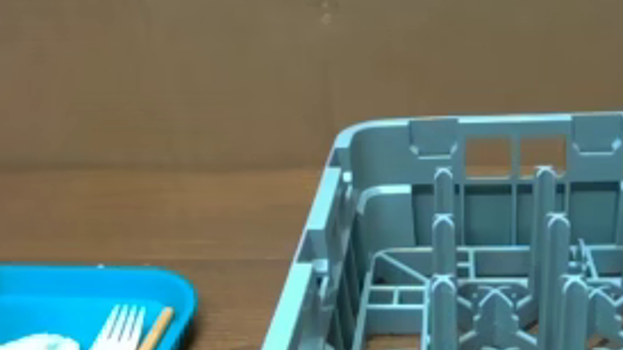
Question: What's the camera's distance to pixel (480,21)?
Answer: It's about 57.2 cm away.

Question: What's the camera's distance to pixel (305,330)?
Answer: It's about 28.0 cm away.

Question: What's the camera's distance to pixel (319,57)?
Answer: It's about 61.3 cm away.

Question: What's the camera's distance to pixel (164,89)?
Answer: It's about 65.6 cm away.

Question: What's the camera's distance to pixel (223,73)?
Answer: It's about 63.7 cm away.

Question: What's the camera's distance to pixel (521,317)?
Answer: It's about 40.4 cm away.

